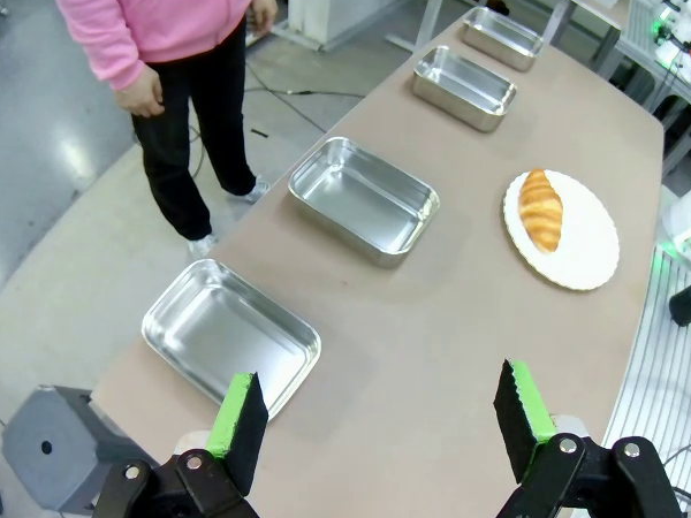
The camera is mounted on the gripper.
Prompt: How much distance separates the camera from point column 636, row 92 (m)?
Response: That's 1.832 m.

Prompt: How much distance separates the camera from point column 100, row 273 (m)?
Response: That's 1.450 m.

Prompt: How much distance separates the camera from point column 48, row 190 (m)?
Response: That's 1.579 m.

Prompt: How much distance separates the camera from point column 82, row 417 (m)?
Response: That's 0.804 m.

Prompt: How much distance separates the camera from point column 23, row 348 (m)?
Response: That's 1.275 m.

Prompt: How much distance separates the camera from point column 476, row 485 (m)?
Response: That's 0.433 m.

